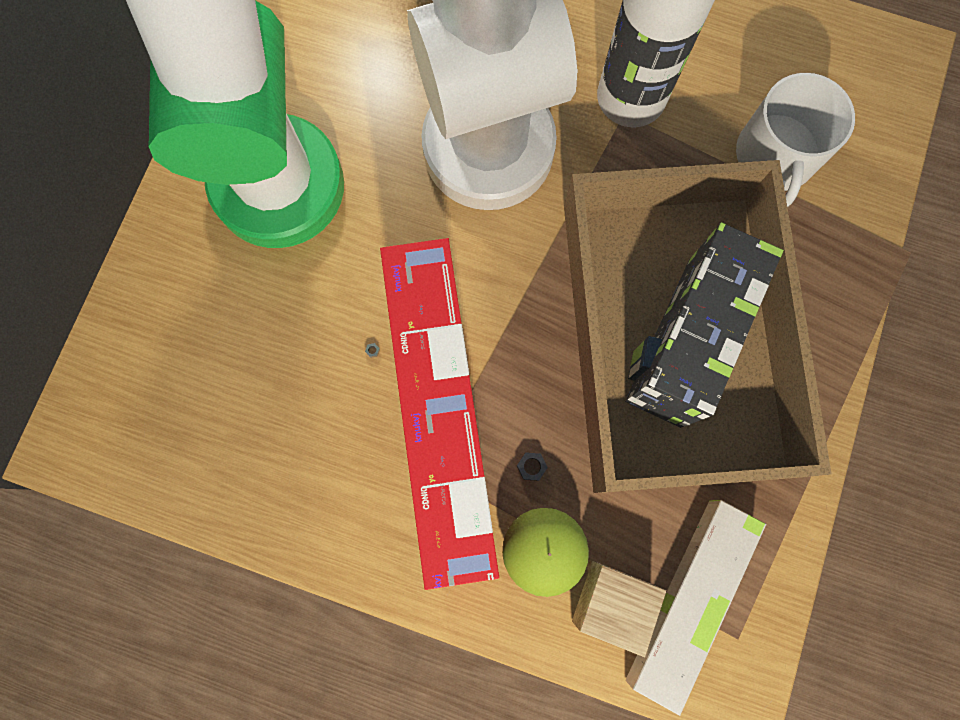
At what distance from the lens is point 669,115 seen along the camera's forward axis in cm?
80.6

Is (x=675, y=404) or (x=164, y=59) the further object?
(x=675, y=404)

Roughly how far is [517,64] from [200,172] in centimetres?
27.7

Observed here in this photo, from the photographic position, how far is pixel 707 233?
774 millimetres

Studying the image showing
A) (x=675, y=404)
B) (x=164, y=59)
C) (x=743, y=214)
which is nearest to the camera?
(x=164, y=59)

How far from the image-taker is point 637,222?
77.7 centimetres

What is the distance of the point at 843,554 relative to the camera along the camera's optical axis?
1.359 meters

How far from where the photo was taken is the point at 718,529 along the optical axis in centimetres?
68.3

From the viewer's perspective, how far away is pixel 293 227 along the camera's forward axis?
74.3 cm

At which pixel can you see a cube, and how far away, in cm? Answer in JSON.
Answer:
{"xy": [618, 608], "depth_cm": 64.7}

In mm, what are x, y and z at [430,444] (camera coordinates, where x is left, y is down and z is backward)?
(36, 62, -546)

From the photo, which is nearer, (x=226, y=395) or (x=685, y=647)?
(x=685, y=647)

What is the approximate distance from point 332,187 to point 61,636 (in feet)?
3.508

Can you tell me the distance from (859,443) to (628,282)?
88.0cm

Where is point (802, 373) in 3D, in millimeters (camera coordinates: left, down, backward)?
(-294, 12, -677)

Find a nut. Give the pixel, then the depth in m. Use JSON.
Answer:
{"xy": [540, 462], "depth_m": 0.717}

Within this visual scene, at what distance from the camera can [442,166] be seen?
75.6cm

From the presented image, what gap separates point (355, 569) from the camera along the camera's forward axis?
712mm

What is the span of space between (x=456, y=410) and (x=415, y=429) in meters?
0.033
